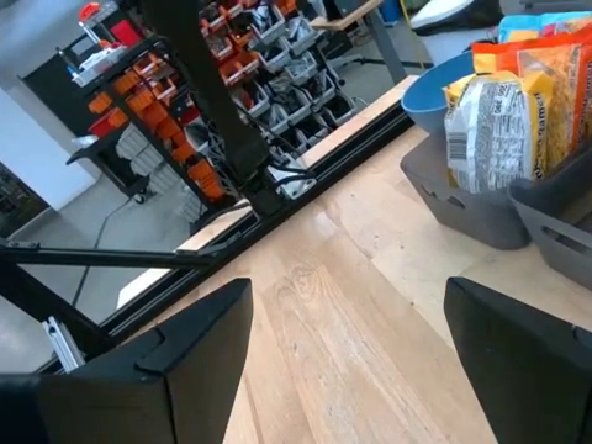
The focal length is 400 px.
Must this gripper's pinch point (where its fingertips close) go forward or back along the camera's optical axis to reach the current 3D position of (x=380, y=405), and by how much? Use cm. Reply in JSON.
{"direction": "forward", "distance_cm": 22.3}

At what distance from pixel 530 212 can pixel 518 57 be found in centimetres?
17.1

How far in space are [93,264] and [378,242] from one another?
0.42 m

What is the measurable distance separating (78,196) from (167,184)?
3247 millimetres

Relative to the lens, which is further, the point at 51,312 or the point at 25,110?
the point at 25,110

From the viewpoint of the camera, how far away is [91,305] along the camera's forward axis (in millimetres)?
2949

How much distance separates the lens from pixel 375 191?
0.57 metres

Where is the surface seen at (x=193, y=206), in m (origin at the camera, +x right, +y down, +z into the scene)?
(-0.709, -0.106, 2.777)

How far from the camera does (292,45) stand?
2.09m

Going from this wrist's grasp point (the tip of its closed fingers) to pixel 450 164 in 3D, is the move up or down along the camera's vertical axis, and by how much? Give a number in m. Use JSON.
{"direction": "up", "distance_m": 0.081}

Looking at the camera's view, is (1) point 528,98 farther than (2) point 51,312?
No

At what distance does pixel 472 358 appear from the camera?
90mm

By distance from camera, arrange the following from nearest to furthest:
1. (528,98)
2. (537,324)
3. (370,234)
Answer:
(537,324), (528,98), (370,234)

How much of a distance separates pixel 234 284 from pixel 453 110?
382 mm

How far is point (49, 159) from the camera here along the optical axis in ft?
15.82

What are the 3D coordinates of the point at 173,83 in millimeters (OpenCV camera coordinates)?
(-631, -715, 2069)

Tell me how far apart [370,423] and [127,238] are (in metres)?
3.68

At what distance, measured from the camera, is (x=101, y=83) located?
2.24 m

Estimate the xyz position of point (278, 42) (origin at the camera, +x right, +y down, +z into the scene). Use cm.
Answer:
(-9.4, -95.6, 212.3)

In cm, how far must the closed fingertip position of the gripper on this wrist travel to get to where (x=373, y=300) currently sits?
32.9

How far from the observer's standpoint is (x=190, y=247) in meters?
0.77

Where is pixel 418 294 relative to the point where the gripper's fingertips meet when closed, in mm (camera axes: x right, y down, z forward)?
(109, 53, 286)

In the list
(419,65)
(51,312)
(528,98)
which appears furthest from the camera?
(419,65)

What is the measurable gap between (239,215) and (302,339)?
35.8cm

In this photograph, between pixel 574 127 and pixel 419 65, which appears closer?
pixel 574 127

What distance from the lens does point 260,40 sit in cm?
210.3

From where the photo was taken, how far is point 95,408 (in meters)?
0.04
